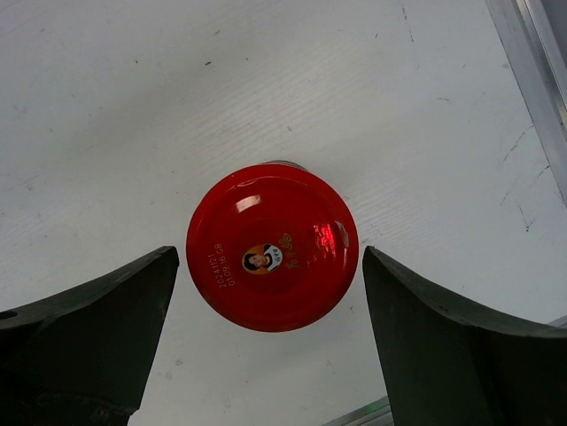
[request] Find which of pixel column 475, row 193 and the round red lid @ column 272, row 247 lies farther from the camera.
[reply] Pixel column 475, row 193.
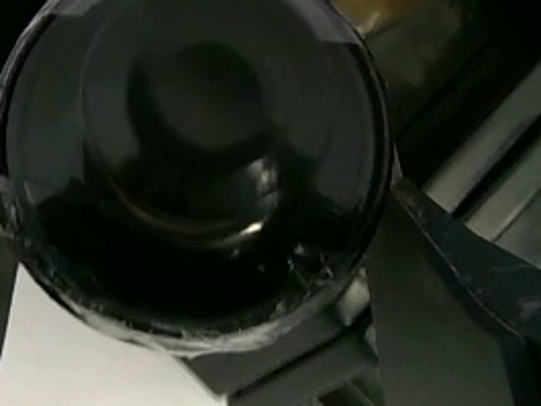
[request] Find which of the wide black cap @ column 186, row 121 and pixel column 421, row 15 lies farther from the camera.
[reply] Pixel column 421, row 15.
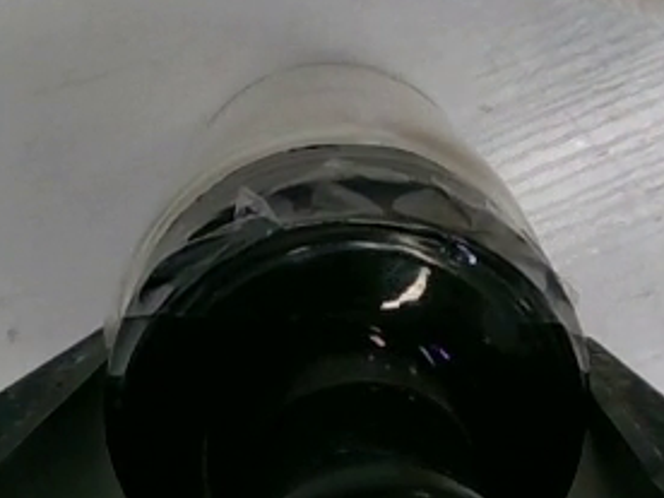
[request] Find which of the shaker @ column 340, row 386 and pixel column 13, row 374 lies farther from the camera.
[reply] Pixel column 13, row 374.
